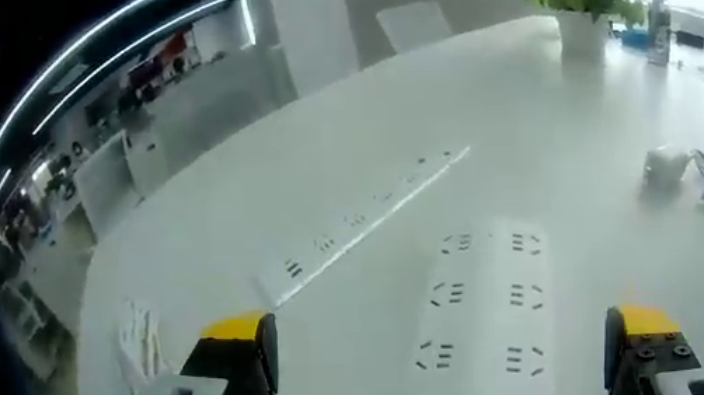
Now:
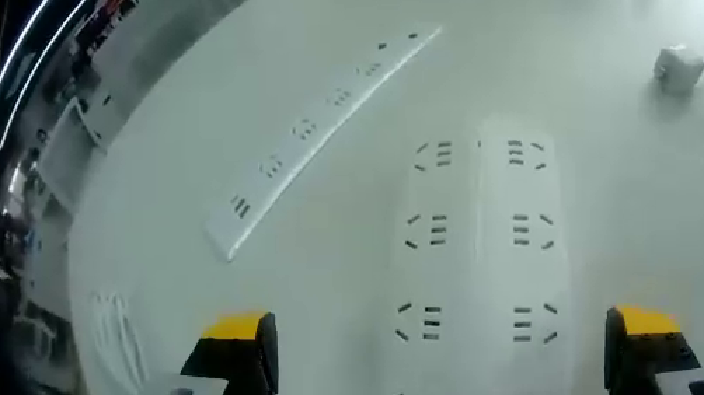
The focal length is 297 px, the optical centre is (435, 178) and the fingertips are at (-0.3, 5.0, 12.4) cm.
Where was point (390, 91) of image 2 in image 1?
[427, 196]
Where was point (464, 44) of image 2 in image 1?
[488, 160]
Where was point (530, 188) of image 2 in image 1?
[527, 267]
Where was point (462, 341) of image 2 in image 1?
[466, 369]
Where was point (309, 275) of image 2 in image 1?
[348, 326]
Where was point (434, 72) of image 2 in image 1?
[462, 183]
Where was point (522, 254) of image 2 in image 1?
[517, 311]
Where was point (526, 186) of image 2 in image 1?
[523, 266]
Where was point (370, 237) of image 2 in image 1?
[402, 301]
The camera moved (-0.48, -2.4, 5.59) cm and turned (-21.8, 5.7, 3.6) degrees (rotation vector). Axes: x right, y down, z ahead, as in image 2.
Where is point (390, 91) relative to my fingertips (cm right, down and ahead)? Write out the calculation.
Same point in image 1: (427, 196)
Lens distortion: too large to triangulate
Estimated depth ≈ 24.0 cm
Right of the camera ≈ -3.8 cm
Down from the camera ≈ -7.3 cm
Offset = (right, down, depth) - fingertips = (-3.8, -7.3, 24.0) - (-0.3, 5.0, 12.4) = (-3.5, -12.3, 11.6) cm
Between the fingers? no
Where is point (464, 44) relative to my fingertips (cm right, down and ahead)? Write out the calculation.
Same point in image 1: (488, 160)
Lens distortion: small
Corrected for the turn = (488, 160) rotated by (21.8, -5.7, -3.6) degrees = (456, 36)
Disparity in x = 456 - 464 = -8 px, too small to triangulate
Estimated depth ≈ 26.4 cm
Right of the camera ≈ 2.8 cm
Down from the camera ≈ -13.0 cm
Offset = (right, down, depth) - fingertips = (2.8, -13.0, 26.4) - (-0.3, 5.0, 12.4) = (3.1, -18.0, 14.0) cm
Between the fingers? no
